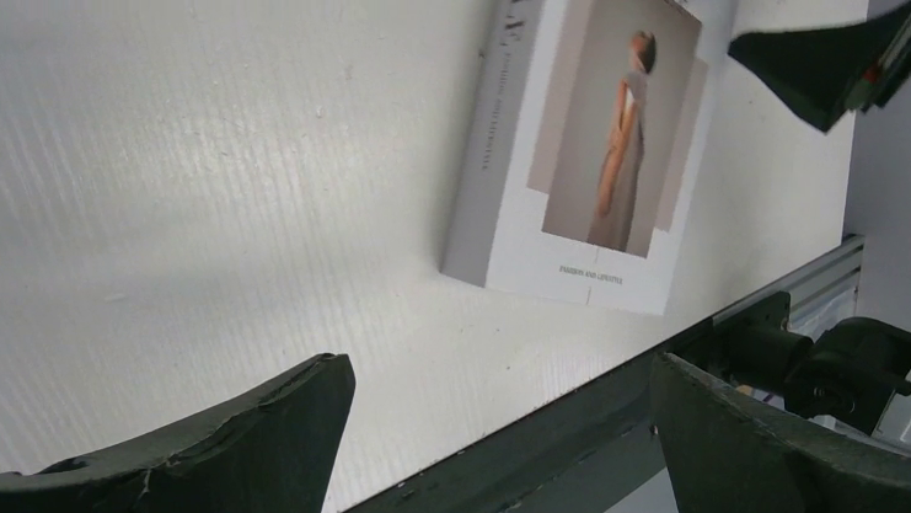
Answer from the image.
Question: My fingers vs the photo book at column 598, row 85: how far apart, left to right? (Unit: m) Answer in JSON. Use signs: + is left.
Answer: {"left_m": -0.054}

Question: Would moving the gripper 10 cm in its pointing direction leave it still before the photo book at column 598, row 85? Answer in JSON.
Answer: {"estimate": true}

